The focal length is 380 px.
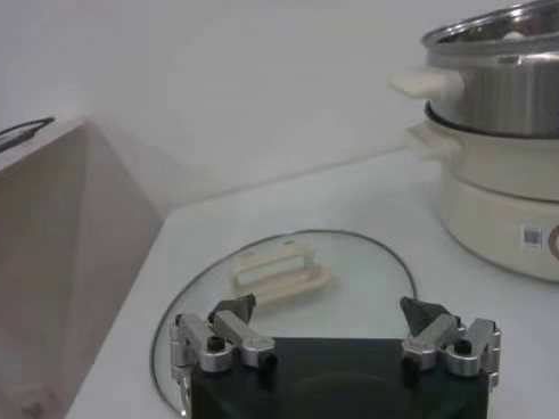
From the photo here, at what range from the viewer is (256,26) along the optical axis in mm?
599

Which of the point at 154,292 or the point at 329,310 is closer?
the point at 329,310

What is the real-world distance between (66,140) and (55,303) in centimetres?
36.9

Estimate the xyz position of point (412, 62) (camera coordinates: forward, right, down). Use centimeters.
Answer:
(62.2, 22.8, -25.2)

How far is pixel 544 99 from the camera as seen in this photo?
253 mm

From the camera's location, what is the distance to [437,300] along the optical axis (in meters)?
0.352

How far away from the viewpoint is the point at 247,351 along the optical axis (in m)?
0.148

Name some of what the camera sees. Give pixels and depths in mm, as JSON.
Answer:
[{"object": "cover", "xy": [292, 273], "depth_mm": 385}, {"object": "steamer", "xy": [552, 104], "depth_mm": 250}]

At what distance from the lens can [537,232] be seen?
1.007 feet

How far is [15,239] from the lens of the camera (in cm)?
76.0

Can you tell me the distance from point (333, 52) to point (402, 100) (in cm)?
15.0

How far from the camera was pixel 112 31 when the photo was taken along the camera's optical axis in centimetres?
60.3

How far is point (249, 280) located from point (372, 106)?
16.51 inches

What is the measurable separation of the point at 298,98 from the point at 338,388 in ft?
1.897

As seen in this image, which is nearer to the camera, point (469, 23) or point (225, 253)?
point (469, 23)

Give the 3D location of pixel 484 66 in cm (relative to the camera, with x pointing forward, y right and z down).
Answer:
(27.6, 15.9, -11.1)

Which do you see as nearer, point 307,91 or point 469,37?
point 469,37

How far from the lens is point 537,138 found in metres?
0.267
